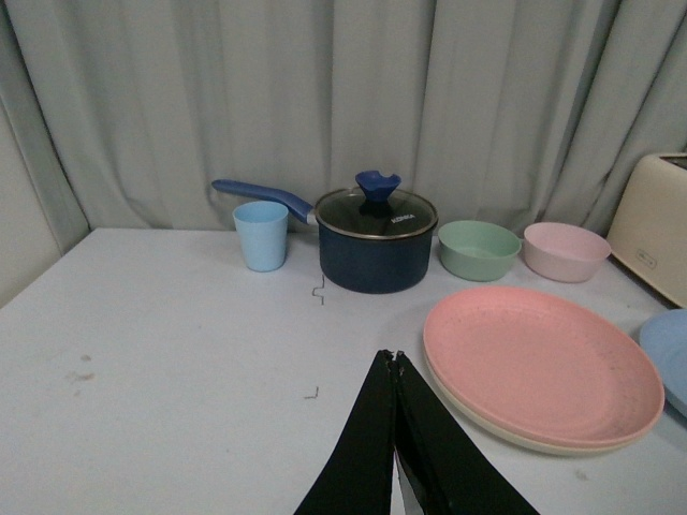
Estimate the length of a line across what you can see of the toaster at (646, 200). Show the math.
Physical size ≈ 18.1 cm
Edge pixels: (646, 156), (646, 282)
Size in the image = 282 - 156 = 126 px
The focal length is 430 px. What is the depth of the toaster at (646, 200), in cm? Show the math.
Depth = focal length × physical size / size in the image = 430 × 18.1 / 126 = 61.8 cm
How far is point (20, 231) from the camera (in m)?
0.570
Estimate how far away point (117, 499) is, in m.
0.333
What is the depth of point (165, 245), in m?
0.673
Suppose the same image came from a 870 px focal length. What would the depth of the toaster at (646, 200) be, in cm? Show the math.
Depth = focal length × physical size / size in the image = 870 × 18.1 / 126 = 125.0 cm
